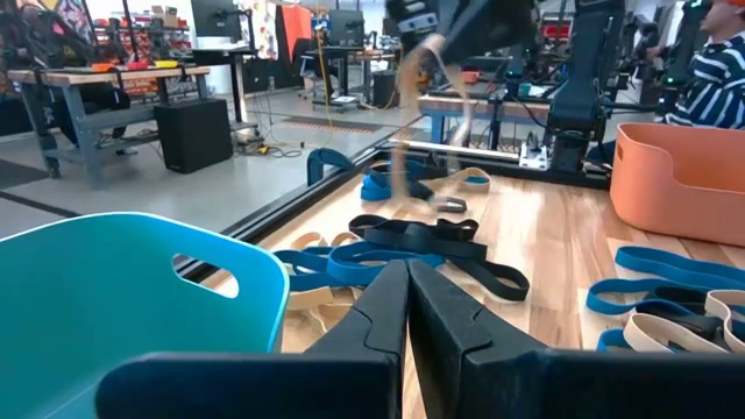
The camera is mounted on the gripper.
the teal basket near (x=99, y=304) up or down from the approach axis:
Down.
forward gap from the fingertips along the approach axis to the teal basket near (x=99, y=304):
0.130 m.
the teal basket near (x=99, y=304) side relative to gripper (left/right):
Left.
